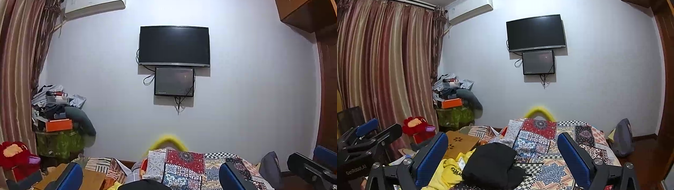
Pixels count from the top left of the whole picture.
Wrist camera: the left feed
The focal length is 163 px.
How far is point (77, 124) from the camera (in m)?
1.625
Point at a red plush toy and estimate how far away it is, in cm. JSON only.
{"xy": [14, 156], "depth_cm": 73.4}
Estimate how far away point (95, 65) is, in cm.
174.3
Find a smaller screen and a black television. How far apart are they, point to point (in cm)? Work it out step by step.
Smaller screen: at (174, 81), depth ≈ 157.6 cm
Black television: at (175, 45), depth ≈ 153.0 cm
Difference in the image plane ≈ 37.2 cm
Depth difference = 157.6 - 153.0 = 4.6 cm
Total distance = √(difference in the image plane² + depth difference²) = √(37.2² + 4.6²) = 37.5 cm
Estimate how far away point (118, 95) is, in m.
1.750
